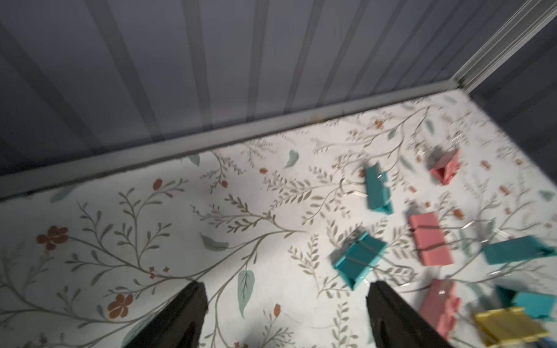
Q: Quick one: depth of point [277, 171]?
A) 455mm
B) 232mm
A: B
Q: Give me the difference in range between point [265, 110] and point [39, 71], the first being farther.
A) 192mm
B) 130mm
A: B
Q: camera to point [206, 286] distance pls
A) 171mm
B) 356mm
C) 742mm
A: A
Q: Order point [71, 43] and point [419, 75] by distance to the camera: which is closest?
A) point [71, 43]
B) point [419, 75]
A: A
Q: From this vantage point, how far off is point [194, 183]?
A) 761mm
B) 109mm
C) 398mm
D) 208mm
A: D
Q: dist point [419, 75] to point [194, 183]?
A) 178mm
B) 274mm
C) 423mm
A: C
